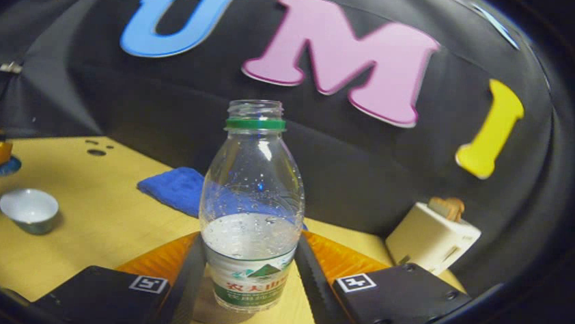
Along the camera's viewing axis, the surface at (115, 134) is 51.3 centimeters out.
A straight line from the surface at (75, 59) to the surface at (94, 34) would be 10.5 centimeters long.
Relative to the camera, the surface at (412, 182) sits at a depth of 52.9 centimeters.
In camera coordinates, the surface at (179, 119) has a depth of 53.5 centimeters.
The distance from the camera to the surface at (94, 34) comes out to 37.1 centimeters.
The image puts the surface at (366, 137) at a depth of 50.4 centimeters.
